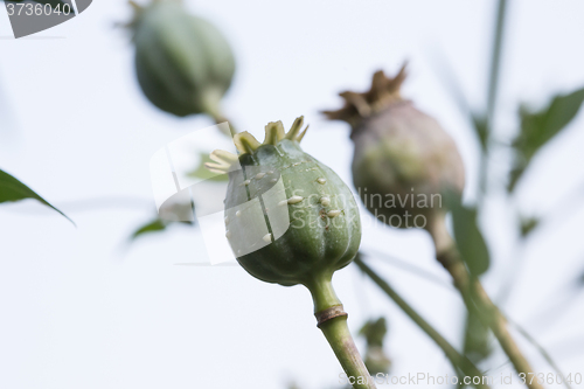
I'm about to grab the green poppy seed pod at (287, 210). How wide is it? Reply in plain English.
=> Best guess: 39 millimetres.
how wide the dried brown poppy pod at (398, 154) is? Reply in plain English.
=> Around 31 millimetres, I'd say.
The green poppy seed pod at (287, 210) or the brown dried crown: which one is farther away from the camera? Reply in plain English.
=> The brown dried crown, by depth.
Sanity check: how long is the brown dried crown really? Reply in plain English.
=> I'd say 29 millimetres.
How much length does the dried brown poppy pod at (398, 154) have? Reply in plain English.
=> Estimated 52 millimetres.
